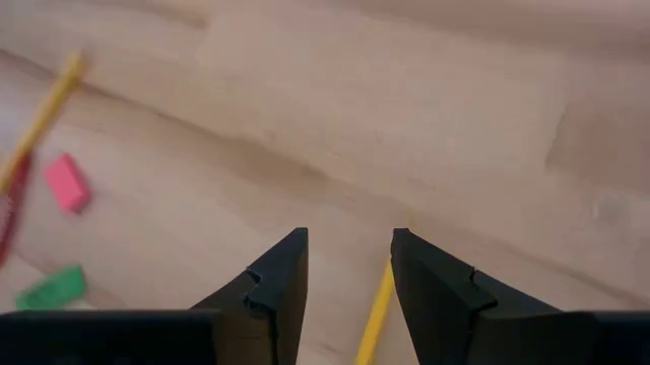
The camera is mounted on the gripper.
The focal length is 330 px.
Pixel (x=466, y=177) sits 17.9 cm from the camera.
The range from the camera to the yellow pencil located at (x=378, y=316) is 17.0 cm.
Along the camera's viewing axis, the pink eraser located at (x=67, y=183) is 23.7 cm out.
Relative to the camera, pixel (x=461, y=222) sits at a depth of 17.4 cm.
The depth of pixel (x=316, y=139) is 20.5 cm.
Pixel (x=417, y=93) is at a depth of 19.6 cm.
